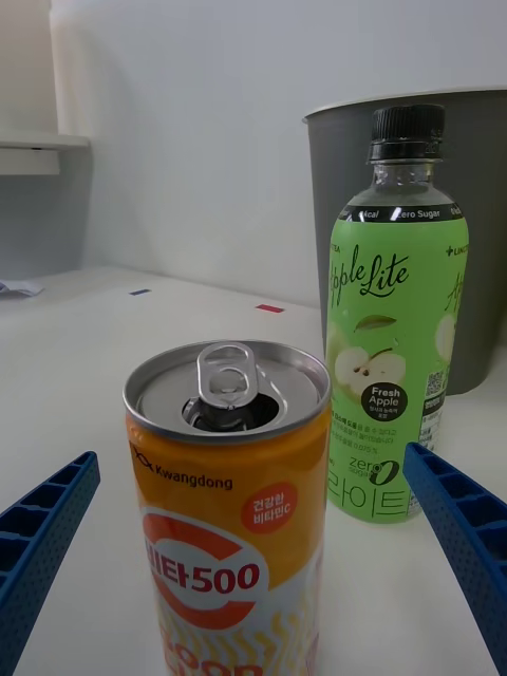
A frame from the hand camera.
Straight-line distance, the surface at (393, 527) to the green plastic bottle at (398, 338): 111 mm.
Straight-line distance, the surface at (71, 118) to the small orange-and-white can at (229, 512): 1002 mm.
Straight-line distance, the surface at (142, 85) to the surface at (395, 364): 736 mm.
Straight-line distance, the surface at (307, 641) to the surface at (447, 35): 520 mm.
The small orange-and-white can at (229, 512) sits 88 mm from the camera.
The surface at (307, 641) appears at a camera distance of 124 mm.
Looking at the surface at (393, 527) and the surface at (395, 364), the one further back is the surface at (393, 527).
